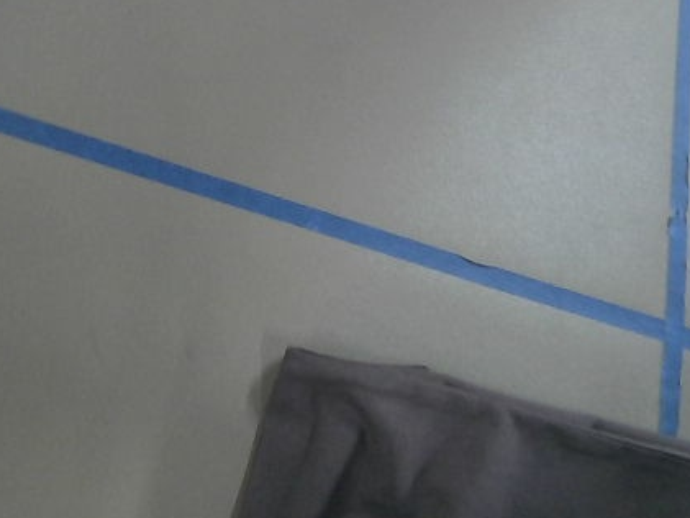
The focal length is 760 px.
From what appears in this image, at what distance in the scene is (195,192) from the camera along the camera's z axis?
30.6 cm

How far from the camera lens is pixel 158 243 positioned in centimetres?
29.6

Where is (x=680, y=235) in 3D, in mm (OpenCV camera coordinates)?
(158, -11, 353)

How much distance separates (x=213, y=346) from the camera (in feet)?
0.94

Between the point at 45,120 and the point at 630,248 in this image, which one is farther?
the point at 630,248

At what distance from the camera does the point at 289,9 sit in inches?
13.71

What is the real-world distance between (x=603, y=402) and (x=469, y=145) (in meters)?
0.13

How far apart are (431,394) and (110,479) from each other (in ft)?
0.40

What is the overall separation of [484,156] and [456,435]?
0.414 ft

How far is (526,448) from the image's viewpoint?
0.30 m

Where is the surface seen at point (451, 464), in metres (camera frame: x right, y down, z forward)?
(0.041, 0.079, 0.289)

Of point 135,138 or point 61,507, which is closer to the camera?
point 61,507

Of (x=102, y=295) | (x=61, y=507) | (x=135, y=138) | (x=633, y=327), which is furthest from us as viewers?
(x=633, y=327)

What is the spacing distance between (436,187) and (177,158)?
0.360 ft

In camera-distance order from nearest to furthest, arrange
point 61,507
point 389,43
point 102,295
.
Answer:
point 61,507
point 102,295
point 389,43

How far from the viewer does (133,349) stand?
28.0cm

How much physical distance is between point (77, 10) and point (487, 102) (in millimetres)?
183

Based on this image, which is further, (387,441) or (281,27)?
(281,27)

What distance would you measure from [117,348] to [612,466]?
0.20m

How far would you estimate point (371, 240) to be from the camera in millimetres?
315

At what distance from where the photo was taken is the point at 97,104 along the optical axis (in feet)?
1.02

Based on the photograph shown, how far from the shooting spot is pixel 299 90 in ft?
1.09

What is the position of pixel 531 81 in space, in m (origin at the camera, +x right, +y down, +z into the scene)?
(0.090, -0.085, 0.364)
